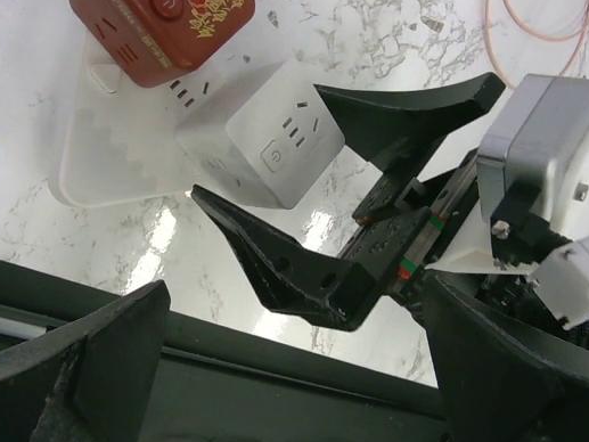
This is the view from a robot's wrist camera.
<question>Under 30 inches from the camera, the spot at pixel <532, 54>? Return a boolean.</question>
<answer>true</answer>
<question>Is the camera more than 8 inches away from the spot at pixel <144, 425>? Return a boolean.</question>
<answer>true</answer>
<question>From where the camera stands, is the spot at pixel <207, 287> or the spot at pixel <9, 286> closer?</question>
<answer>spot at pixel <9, 286></answer>
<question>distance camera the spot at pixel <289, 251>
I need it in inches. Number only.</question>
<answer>8.0</answer>
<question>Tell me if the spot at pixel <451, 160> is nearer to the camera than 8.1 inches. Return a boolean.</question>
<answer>false</answer>
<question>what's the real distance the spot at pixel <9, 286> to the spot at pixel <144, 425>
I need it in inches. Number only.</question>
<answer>5.6</answer>
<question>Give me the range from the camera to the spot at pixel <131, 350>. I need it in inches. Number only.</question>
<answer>4.5</answer>
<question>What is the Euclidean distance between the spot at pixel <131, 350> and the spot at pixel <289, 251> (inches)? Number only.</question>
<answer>3.9</answer>
